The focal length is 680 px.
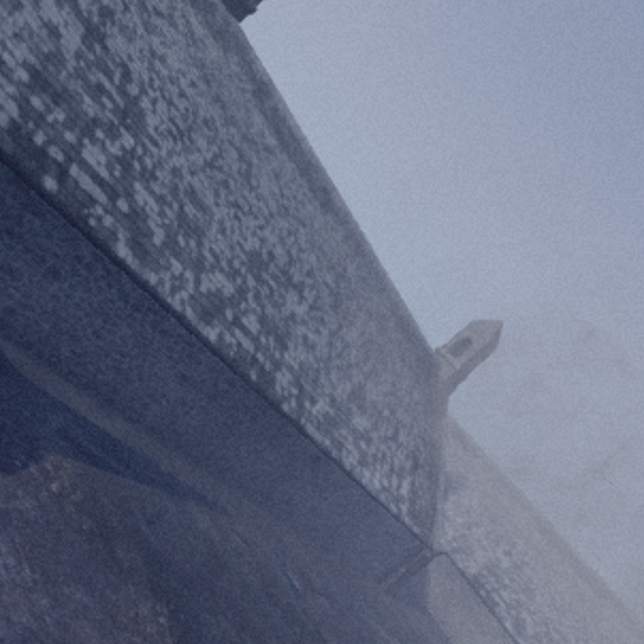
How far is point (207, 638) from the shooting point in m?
12.9

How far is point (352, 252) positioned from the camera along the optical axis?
26.6 metres

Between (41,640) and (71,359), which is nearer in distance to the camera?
(41,640)

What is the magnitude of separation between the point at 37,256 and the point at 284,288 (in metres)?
8.53

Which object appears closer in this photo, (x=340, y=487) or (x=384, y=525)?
(x=340, y=487)

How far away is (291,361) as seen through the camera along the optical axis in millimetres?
21147

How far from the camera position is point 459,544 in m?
41.4

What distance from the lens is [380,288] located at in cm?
2895

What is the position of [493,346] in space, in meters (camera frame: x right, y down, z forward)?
(9.27, 1.27, 35.97)

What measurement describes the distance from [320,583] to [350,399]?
20.4ft

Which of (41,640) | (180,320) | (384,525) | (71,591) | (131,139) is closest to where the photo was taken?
(41,640)

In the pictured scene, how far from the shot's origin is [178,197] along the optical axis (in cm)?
1677

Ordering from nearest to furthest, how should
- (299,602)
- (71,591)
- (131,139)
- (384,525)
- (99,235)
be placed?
1. (71,591)
2. (99,235)
3. (131,139)
4. (299,602)
5. (384,525)

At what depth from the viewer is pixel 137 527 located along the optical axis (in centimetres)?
1370

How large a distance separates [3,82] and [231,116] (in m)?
7.98

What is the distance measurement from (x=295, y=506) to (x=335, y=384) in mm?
4486

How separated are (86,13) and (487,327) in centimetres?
2656

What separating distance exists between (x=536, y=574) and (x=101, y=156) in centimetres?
3722

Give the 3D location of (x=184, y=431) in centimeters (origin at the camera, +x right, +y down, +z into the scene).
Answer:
(-369, 298, 1914)

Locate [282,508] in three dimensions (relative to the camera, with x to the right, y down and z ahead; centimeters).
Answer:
(-127, 638, 2390)

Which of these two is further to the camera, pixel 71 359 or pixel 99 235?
pixel 71 359

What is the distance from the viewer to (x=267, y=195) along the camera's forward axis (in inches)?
824

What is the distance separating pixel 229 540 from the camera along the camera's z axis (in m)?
17.9
